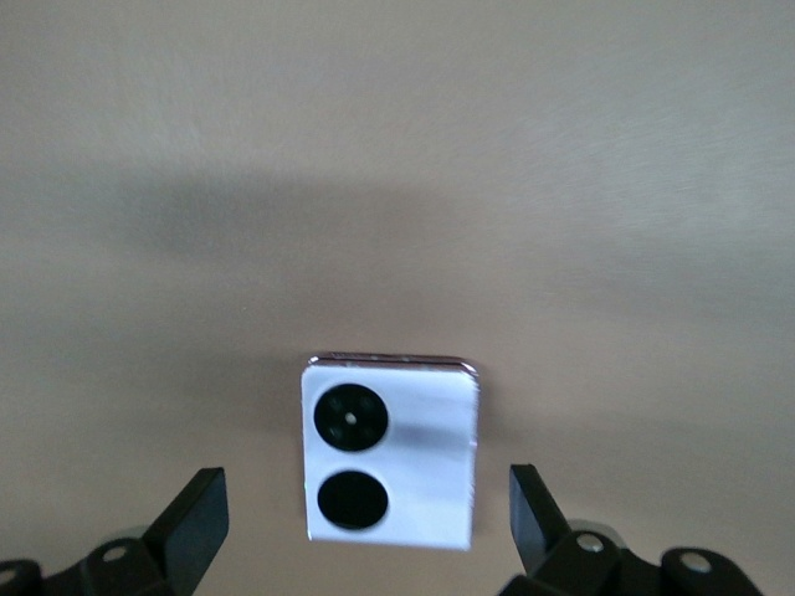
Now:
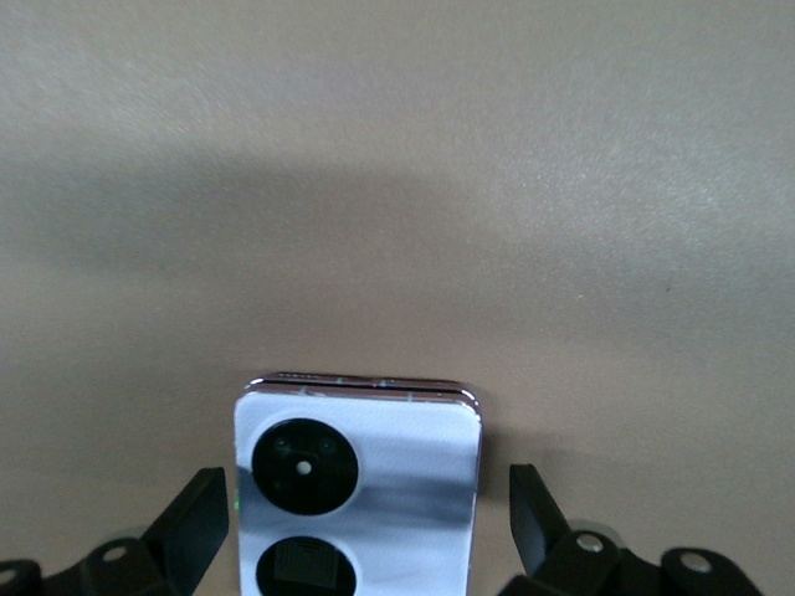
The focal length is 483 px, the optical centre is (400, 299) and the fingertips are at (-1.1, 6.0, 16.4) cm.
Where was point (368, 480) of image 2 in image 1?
[396, 428]
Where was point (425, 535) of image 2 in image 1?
[439, 468]
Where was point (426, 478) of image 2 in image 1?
[438, 427]
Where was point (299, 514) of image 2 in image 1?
[348, 453]
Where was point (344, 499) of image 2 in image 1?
[379, 442]
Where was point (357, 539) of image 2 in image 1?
[388, 472]
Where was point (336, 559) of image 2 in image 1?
[374, 485]
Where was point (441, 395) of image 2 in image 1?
[448, 366]
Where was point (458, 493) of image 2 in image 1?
[464, 438]
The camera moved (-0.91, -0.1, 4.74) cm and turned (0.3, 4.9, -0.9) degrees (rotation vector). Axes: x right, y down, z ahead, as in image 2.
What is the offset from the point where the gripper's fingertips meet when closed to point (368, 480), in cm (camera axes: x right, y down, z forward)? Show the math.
In image 1: (396, 428)
Lens distortion: small
Without the rotation = (396, 428) rotated by (-0.3, -4.9, 0.9) degrees = (352, 431)
Parallax in y = 431 − 480 = -49 px
Pixels from centre = 431 − 299 = 132 px
Depth = (focal length × move down − pixels from centre × move ahead) ÷ parallax = (483 × (-0.1) − 132 × 4.74) ÷ (-49) = (-48.3 − 625.68) ÷ (-49) = -673.98 ÷ (-49) = 13.8 cm
Right of the camera = (x − centre x) × depth ÷ focal length = (368 − 400) × 13.8 ÷ 483 = -0.9 cm
Down from the camera = (y − centre y) × depth ÷ focal length = (480 − 299) × 13.8 ÷ 483 = 5.2 cm
From the fingertips = (right, down, depth) − fingertips = (-0.9, 5.2, 13.8) − (-1.1, 6.0, 16.4) = (0.2, -0.8, -2.6) cm
Between the fingers? maybe
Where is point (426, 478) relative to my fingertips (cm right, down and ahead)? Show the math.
In image 1: (438, 427)
Lens distortion: small
Without the rotation = (438, 427) rotated by (-0.3, -4.9, 0.9) degrees = (395, 430)
Parallax in y = 430 − 478 = -48 px
Pixels from centre = 430 − 299 = 131 px
Depth = (focal length × move down − pixels from centre × move ahead) ÷ parallax = (483 × (-0.1) − 131 × 4.74) ÷ (-48) = (-48.3 − 620.94) ÷ (-48) = -669.24 ÷ (-48) = 13.9 cm
Right of the camera = (x − centre x) × depth ÷ focal length = (426 − 400) × 13.9 ÷ 483 = 0.7 cm
Down from the camera = (y − centre y) × depth ÷ focal length = (478 − 299) × 13.9 ÷ 483 = 5.2 cm
From the fingertips = (right, down, depth) − fingertips = (0.7, 5.2, 13.9) − (-1.1, 6.0, 16.4) = (1.8, -0.8, -2.5) cm
Between the fingers? maybe
